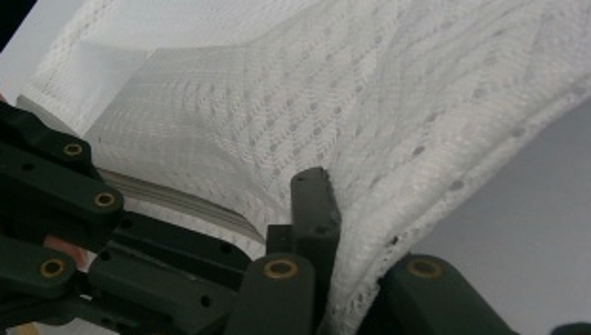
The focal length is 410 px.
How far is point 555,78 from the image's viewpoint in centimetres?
8.6

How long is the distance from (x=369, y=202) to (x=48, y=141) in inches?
4.00

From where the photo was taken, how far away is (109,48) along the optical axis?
0.299m

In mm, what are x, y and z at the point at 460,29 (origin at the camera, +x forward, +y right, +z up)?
(125, 50, 41)

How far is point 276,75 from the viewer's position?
178 millimetres

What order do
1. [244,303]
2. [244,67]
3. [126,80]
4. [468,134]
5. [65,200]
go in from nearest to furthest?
1. [244,303]
2. [468,134]
3. [65,200]
4. [244,67]
5. [126,80]

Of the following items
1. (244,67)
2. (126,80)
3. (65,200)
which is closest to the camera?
(65,200)

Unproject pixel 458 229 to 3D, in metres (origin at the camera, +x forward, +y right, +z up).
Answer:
(0.129, 0.051, -0.019)

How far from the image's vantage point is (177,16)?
270mm

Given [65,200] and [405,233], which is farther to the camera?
[65,200]

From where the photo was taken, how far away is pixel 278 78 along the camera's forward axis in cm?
17.6

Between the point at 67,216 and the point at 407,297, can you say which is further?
the point at 67,216

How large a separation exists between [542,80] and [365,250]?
0.052 m

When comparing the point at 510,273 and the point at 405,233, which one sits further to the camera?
the point at 510,273

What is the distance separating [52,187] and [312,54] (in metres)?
0.112

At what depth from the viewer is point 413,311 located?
62 millimetres

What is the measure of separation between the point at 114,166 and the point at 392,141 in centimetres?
16.4

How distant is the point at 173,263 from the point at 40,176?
4.5cm

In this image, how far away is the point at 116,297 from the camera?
105mm

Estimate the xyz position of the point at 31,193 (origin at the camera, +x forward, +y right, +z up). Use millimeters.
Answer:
(116, -75, -7)

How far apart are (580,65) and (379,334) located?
6.9cm

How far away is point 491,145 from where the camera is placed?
82mm

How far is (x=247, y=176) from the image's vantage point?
6.48 inches
